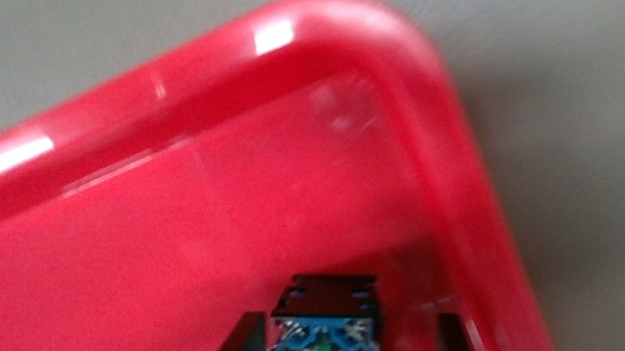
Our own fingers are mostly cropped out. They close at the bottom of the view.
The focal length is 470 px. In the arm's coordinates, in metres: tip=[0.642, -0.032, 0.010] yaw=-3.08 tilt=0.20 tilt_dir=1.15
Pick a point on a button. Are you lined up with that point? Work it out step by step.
Button: at (326, 346)
Spot straight below the gripper: (350, 335)
Gap right in the image ≈ -0.006 m
Gap up in the image ≈ 0.006 m (as if seen from straight overhead; perspective puts the point's pixel below the landing spot)
Image right, in the arm's axes = (cos(yaw), sin(yaw)) = (cos(-3.08), sin(-3.08)) = (-0.998, -0.062)
Image up, in the arm's axes = (-sin(yaw), cos(yaw)) = (0.062, -0.998)
Move = gap right * image right + gap up * image up = -0.006 * (-0.998, -0.062) + 0.006 * (0.062, -0.998) = (0.006, -0.006) m
New position = tip + move = (0.642, -0.032) + (0.006, -0.006) = (0.648, -0.038) m
Distance to move = sqrt(0.006^2 + (-0.006)^2) = 0.008 m
Lined up (within 0.02 m)? 0.008 < 0.02, so yes
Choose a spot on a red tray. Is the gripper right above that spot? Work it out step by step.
Red tray: at (173, 228)
Spot straight below the gripper: (350, 335)
Gap right in the image ≈ -0.069 m
Gap up in the image ≈ 0.033 m
Image right, in the arm's axes = (cos(yaw), sin(yaw)) = (cos(-3.08), sin(-3.08)) = (-0.998, -0.062)
Image up, in the arm's axes = (-sin(yaw), cos(yaw)) = (0.062, -0.998)
Move = gap right * image right + gap up * image up = -0.069 * (-0.998, -0.062) + 0.033 * (0.062, -0.998) = (0.071, -0.029) m
New position = tip + move = (0.642, -0.032) + (0.071, -0.029) = (0.713, -0.061) m
Distance to move = sqrt(0.071^2 + (-0.029)^2) = 0.077 m
Lined up (within 0.02 m)? 0.077 >= 0.02, so no
